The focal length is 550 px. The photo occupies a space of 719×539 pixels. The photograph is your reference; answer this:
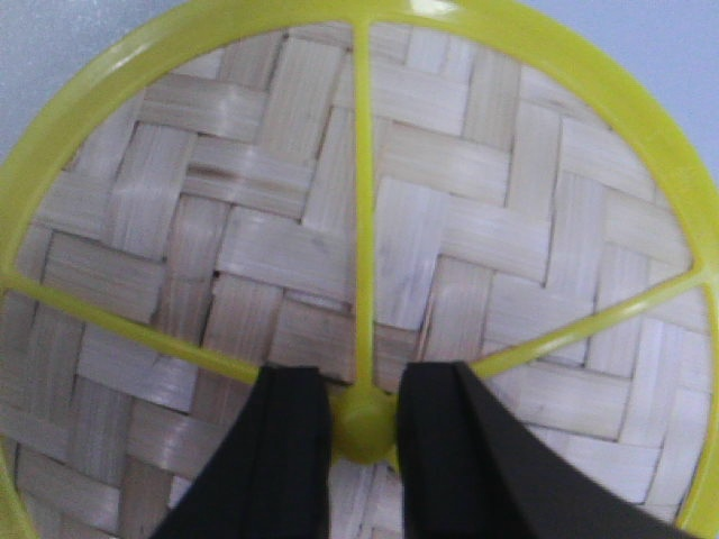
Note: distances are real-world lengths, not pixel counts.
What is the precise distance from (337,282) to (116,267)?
0.182 feet

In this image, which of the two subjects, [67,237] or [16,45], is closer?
[67,237]

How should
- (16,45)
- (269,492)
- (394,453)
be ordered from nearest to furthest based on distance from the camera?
(269,492), (394,453), (16,45)

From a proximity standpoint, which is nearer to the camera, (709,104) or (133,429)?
(133,429)

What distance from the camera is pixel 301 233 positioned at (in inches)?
5.23

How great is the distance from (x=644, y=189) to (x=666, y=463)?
0.074 m

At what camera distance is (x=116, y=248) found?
0.138 meters

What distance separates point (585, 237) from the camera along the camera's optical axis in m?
0.141

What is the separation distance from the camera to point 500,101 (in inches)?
5.61

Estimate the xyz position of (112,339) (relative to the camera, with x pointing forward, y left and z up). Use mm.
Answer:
(137, 60, -21)

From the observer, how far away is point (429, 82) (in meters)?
0.141

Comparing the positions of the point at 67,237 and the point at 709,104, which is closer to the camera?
the point at 67,237

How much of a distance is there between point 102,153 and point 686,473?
6.97 inches

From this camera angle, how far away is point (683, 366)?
0.489 ft

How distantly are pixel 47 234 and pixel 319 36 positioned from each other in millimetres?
85

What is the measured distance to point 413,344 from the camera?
131 millimetres

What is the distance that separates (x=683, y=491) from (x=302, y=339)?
11.4cm

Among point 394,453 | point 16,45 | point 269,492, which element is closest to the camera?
point 269,492

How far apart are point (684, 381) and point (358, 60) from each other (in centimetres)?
12.1

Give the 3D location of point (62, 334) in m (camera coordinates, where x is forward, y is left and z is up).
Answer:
(0.141, 0.074, -0.020)

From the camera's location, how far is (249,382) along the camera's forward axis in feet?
0.432

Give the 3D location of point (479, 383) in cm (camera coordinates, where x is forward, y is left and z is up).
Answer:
(10.1, -2.2, -2.3)

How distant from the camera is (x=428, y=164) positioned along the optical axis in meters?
0.137
